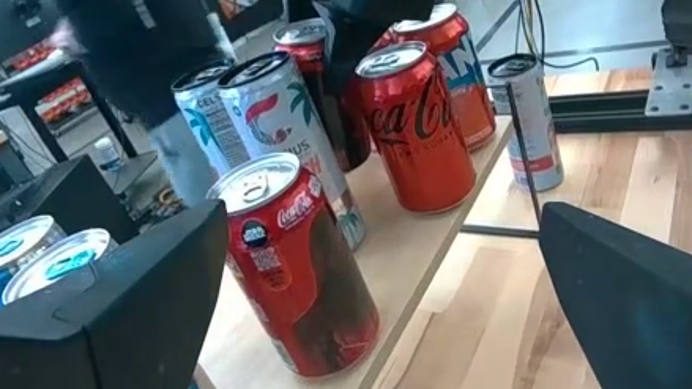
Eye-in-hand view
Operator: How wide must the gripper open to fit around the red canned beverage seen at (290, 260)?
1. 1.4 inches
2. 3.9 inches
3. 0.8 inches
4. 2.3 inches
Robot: 4
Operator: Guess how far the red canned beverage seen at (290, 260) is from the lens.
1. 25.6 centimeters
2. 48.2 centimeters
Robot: 1
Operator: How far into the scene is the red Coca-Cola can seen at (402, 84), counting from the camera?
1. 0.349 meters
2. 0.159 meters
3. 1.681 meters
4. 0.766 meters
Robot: 1
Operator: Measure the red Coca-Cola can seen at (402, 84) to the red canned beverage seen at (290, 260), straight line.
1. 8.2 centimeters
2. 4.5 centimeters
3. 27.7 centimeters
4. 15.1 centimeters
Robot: 4
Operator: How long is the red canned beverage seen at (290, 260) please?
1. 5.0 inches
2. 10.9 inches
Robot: 1
